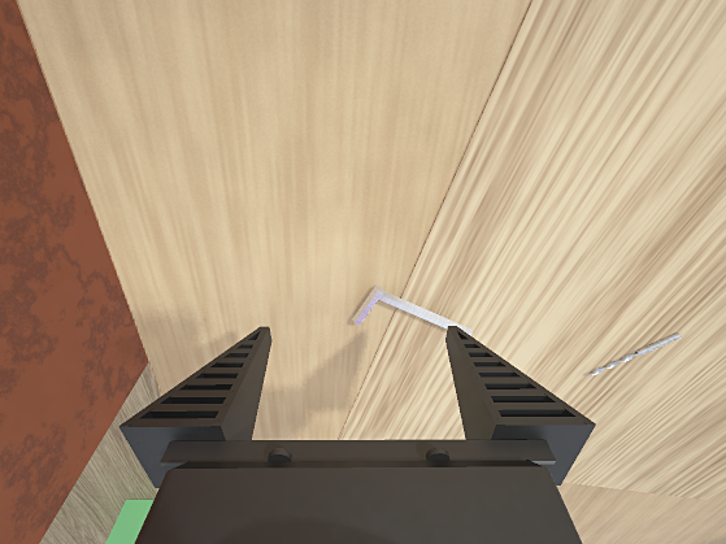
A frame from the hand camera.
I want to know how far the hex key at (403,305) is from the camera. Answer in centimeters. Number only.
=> 16.7
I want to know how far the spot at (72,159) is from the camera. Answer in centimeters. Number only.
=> 46.8
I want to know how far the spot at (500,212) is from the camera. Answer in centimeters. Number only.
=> 14.9
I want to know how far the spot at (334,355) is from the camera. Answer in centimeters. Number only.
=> 19.1
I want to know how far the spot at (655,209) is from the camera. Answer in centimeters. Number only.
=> 15.1
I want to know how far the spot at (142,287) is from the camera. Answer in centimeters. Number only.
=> 16.3
